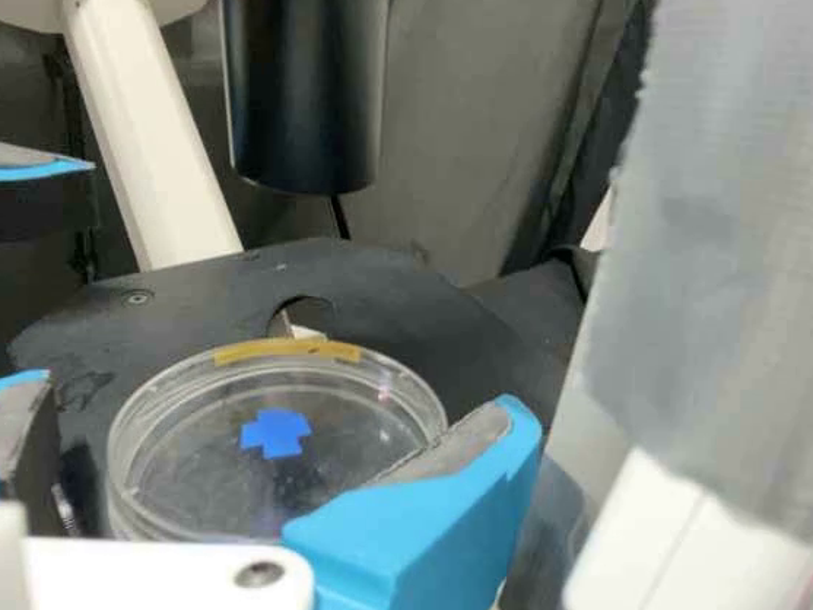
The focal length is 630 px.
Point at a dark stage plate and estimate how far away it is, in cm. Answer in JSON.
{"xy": [431, 323], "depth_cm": 29.1}
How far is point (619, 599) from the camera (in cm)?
7.4
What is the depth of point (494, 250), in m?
1.128
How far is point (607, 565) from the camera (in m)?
0.075
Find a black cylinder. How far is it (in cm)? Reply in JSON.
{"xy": [301, 111], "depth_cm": 18.1}
